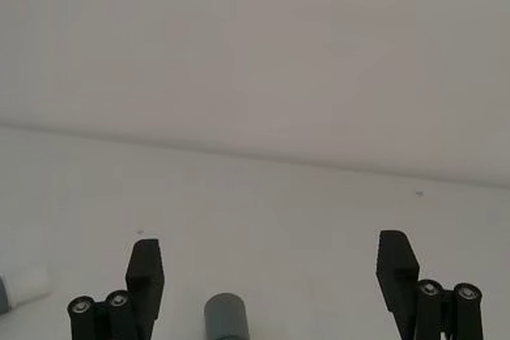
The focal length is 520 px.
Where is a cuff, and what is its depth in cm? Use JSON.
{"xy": [228, 323], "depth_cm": 31.6}
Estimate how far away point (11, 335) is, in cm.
33.6
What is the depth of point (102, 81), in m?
0.579
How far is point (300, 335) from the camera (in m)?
0.345
